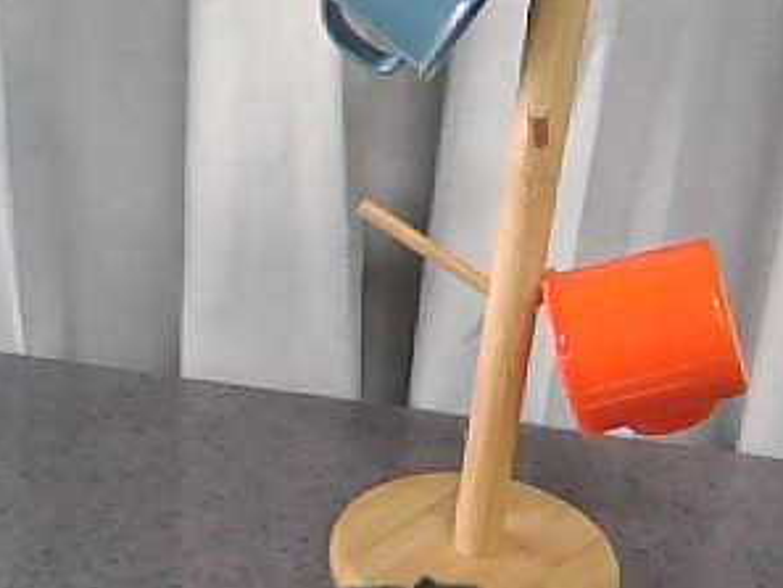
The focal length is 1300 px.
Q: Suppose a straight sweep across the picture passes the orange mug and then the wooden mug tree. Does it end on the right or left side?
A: left
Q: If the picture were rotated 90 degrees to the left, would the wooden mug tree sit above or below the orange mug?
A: below
